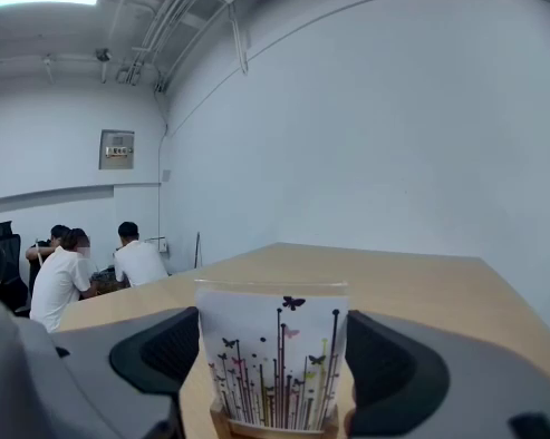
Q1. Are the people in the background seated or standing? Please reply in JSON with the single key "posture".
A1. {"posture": "seated"}

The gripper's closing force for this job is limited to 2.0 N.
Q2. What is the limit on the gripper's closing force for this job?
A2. The closing force is limited to 2.0 N.

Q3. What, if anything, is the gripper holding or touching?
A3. The gripper is holding a white, card-like item decorated with butterflies and thin vertical stems.

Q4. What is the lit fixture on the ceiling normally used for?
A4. It is normally used to illuminate the room.

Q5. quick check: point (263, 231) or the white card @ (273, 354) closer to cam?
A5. The white card @ (273, 354).

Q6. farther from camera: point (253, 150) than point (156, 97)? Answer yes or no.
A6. No.

